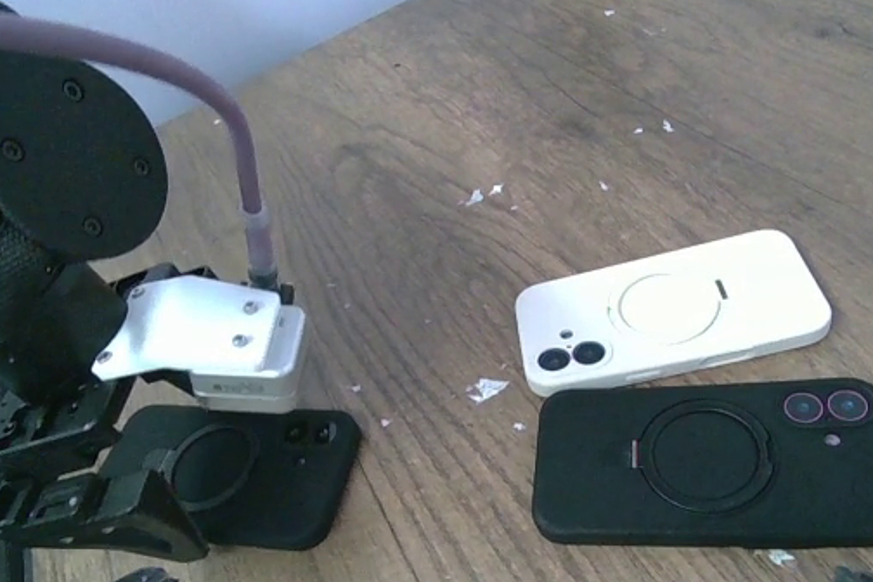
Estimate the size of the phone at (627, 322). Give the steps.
True size ≈ 14.9 cm
Opposite edges: (522, 347), (814, 280)
Size in the image = √((814 − 522)² + (347 − 280)²) = 300 px
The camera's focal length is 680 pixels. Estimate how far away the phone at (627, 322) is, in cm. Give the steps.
Depth = focal length × true size ÷ size in the image = 680 × 14.9 ÷ 300 = 33.8 cm
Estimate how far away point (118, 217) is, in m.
0.21
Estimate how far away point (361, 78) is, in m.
0.61
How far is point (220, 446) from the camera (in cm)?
36.2
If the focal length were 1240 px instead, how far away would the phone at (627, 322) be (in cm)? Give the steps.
Depth = focal length × true size ÷ size in the image = 1240 × 14.9 ÷ 300 = 61.6 cm
